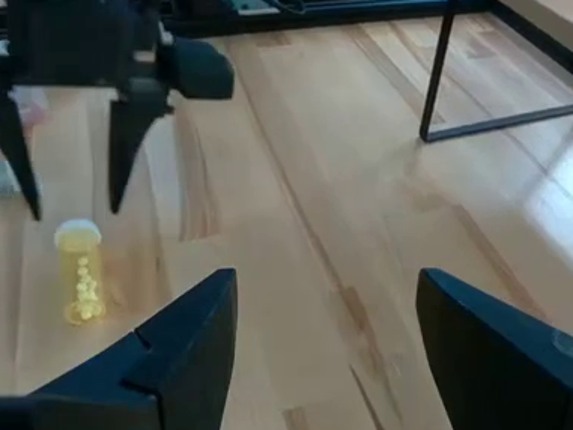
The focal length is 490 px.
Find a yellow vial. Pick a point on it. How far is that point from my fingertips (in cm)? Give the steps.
Where the fingertips would meet: at (340, 292), depth ≈ 10.9 cm
Yellow vial: at (77, 232), depth ≈ 30.2 cm
Forward = object depth − fingertip depth = 30.2 − 10.9 = 19.3 cm
Right of the fingertips ≈ -14.4 cm
Down from the fingertips ≈ -0.4 cm
Distance = √(forward² + right² + down²) = √(19.3² + (-14.4)² + (-0.4)²) = 24.1 cm
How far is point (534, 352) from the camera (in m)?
0.068
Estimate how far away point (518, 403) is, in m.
0.070
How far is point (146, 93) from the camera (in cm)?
28.9
